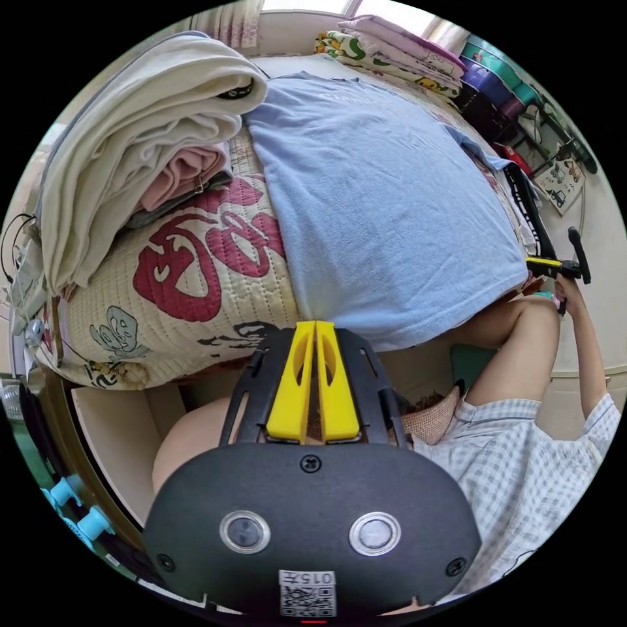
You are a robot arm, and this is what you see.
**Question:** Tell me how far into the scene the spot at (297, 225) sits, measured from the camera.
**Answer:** Looks like 0.165 meters.

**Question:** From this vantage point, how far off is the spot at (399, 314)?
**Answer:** 0.177 meters.

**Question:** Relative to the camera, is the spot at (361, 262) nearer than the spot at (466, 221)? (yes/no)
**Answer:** Yes.

